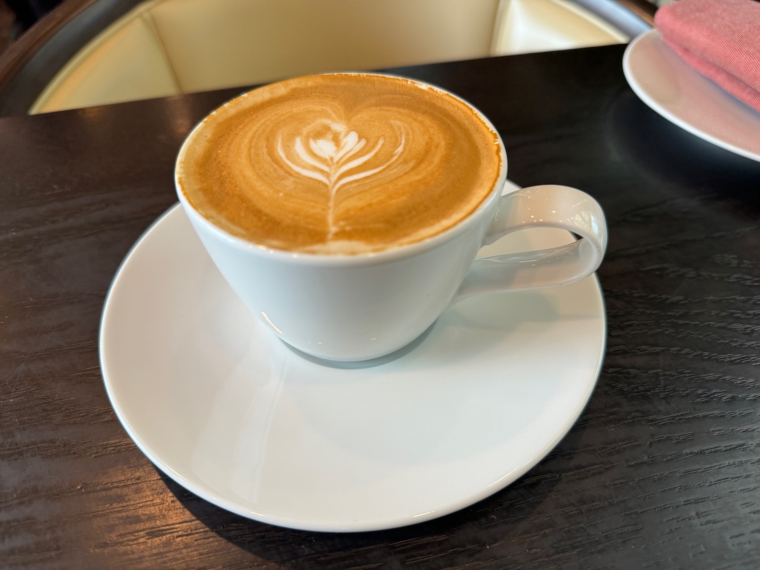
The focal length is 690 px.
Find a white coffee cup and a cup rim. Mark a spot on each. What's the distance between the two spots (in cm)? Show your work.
White coffee cup: at (404, 273), depth: about 19.1 cm
Cup rim: at (356, 256), depth: about 18.2 cm
Difference across the image: about 1.4 cm
Depth difference = 19.1 - 18.2 = 0.9 cm
Straight-line distance = sqrt(difference across the image^2 + depth difference^2) = sqrt(1.4^2 + 0.9^2) = 1.7 cm
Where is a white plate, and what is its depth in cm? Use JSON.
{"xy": [340, 411], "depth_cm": 21.1}
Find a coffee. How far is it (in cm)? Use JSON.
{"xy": [339, 165], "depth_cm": 21.9}
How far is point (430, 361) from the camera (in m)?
0.23
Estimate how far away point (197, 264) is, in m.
0.26
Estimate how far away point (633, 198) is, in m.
0.30
